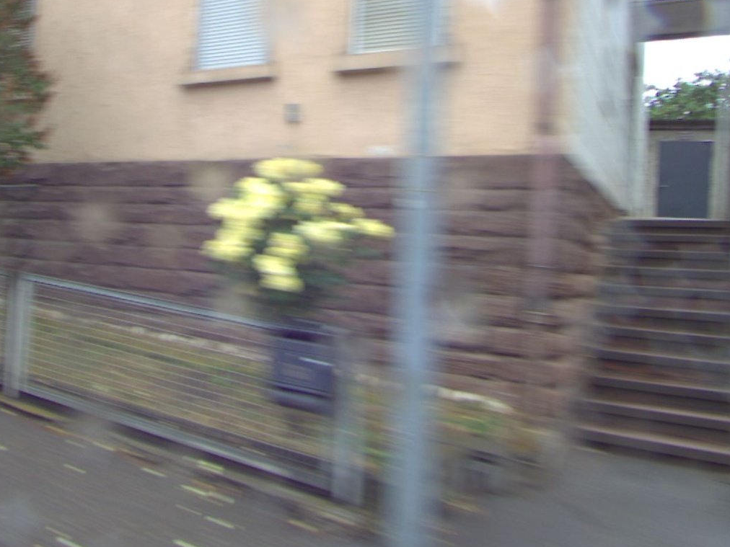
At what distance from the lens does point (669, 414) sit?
5.53m

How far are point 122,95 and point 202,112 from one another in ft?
3.46

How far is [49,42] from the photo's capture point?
748 centimetres

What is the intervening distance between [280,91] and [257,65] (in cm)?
36

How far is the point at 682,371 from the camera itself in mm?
6052

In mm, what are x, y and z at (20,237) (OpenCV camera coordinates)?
(-3844, -381, 7513)

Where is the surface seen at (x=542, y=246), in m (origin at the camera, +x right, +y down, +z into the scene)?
(1.24, -0.19, 5.30)

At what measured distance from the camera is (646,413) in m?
5.57

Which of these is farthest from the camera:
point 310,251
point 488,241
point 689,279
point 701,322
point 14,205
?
point 14,205

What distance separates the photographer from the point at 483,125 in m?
5.64

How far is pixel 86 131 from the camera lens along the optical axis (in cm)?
721

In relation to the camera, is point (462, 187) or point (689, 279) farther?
point (689, 279)

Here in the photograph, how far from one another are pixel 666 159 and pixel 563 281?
1270 centimetres

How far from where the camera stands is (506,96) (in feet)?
18.4

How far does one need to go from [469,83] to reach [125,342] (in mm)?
3715

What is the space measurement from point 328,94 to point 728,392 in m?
3.76

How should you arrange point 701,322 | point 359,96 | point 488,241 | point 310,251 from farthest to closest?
point 701,322
point 359,96
point 488,241
point 310,251

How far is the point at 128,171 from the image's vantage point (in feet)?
22.7

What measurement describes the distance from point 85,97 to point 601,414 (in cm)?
573

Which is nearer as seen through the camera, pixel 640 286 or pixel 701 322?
pixel 701 322

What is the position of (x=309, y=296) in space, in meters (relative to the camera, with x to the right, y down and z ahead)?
(-0.32, 0.13, 4.04)

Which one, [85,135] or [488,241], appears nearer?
[488,241]

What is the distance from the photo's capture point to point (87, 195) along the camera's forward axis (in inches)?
280
